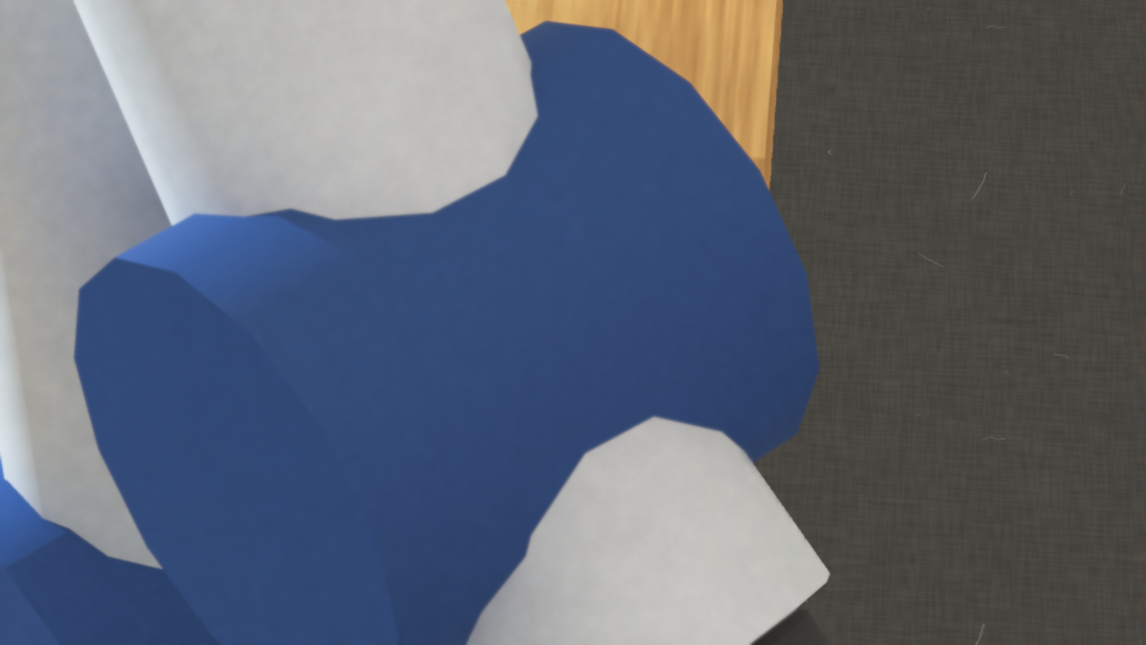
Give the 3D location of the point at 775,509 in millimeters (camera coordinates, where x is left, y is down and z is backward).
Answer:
(-35, 33, -650)

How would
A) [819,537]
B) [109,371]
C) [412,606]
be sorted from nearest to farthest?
[412,606]
[109,371]
[819,537]

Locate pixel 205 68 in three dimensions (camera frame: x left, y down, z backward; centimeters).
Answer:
(6.2, -4.3, -62.5)

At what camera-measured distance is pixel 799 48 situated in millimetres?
2499

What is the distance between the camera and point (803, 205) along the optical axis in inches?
93.79

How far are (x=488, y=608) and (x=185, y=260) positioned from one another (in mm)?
78

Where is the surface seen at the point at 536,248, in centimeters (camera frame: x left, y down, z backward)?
(0.6, -1.2, -62.8)

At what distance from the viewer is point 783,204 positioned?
2.383 m

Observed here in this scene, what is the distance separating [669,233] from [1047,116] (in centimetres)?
183.9

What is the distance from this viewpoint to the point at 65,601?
0.772 m

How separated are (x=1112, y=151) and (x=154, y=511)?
1811 mm

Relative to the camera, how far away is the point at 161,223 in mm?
721

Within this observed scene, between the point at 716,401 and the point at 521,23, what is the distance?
0.568m

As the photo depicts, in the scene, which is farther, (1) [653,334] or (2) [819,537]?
(2) [819,537]

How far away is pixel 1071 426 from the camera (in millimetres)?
2237

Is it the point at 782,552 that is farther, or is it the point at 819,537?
the point at 819,537

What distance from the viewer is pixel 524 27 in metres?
1.201

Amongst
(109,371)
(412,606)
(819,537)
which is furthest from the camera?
(819,537)

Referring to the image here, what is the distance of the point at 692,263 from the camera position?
639 millimetres

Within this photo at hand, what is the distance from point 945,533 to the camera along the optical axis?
2.172 meters

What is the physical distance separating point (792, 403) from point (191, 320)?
0.374 ft

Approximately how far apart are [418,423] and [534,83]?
0.075m
